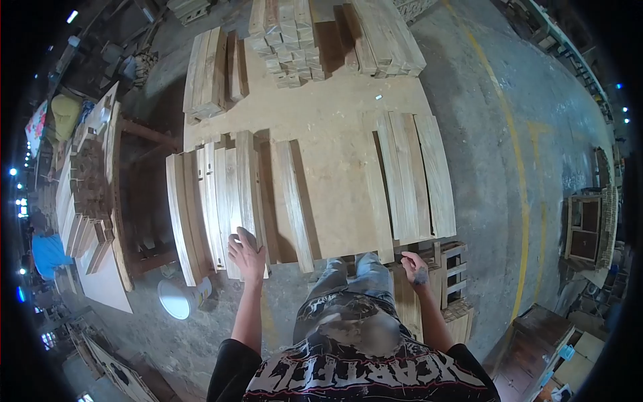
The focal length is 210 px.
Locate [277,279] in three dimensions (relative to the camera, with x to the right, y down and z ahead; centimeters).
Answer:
(-33.9, 54.5, 139.7)

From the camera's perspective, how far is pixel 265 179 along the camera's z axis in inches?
27.72

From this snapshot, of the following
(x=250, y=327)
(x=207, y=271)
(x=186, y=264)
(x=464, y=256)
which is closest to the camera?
(x=250, y=327)

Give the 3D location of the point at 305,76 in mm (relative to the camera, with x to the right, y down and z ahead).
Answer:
(-75, -497, 690)

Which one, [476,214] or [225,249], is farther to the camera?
[476,214]

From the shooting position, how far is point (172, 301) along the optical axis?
1.02m

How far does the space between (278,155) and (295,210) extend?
0.633 ft

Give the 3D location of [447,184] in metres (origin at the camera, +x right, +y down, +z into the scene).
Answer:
(0.435, -0.070, 0.632)

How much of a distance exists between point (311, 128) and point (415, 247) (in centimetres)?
108.6

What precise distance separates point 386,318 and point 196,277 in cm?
58.6

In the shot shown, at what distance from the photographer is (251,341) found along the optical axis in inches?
15.64

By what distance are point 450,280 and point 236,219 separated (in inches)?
64.92

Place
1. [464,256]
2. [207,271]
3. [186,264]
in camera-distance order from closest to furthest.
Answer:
[186,264] < [207,271] < [464,256]

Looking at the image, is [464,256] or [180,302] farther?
[464,256]

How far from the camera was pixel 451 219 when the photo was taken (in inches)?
24.71

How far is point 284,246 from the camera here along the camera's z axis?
28.09 inches

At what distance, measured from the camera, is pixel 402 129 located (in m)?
0.65

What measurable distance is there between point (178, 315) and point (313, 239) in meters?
1.25

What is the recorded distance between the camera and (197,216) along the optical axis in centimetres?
61.9

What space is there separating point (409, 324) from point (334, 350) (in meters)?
1.21

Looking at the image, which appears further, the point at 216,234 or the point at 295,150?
the point at 295,150

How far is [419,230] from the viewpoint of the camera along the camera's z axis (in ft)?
2.09

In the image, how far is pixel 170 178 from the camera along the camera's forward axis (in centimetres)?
54.1
